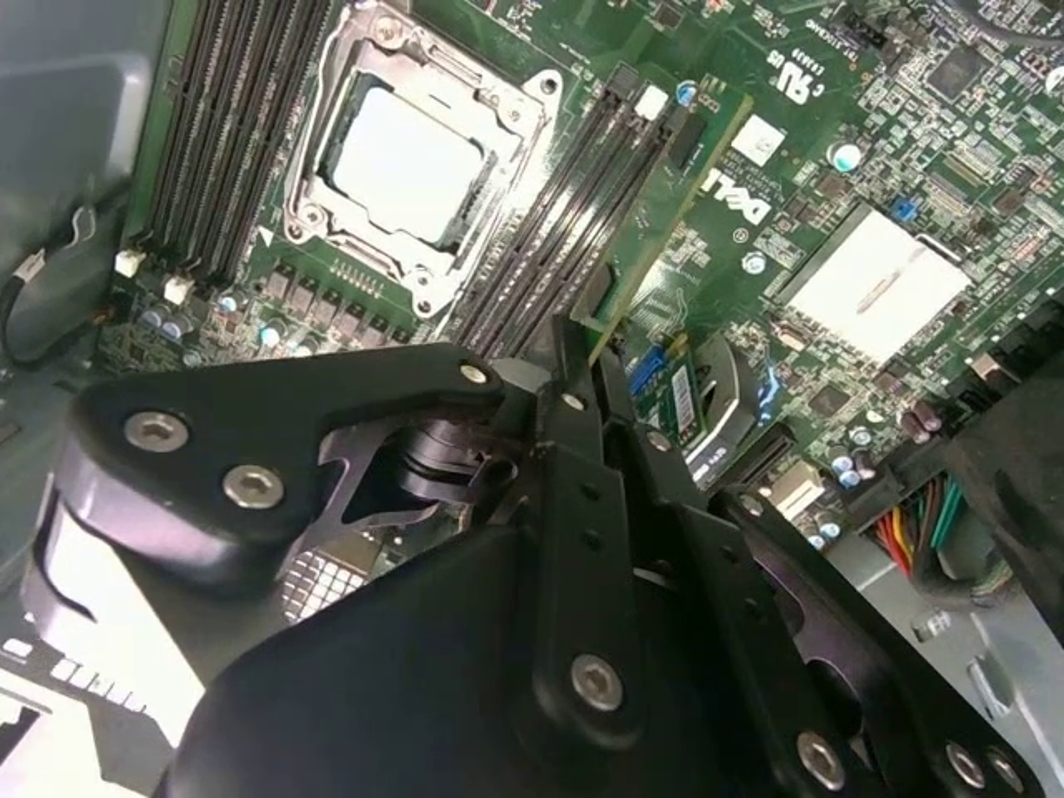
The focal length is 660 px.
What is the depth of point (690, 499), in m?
0.11
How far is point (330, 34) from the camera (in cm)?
20.8
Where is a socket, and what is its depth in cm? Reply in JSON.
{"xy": [406, 160], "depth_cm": 22.2}
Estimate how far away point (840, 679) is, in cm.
9.6
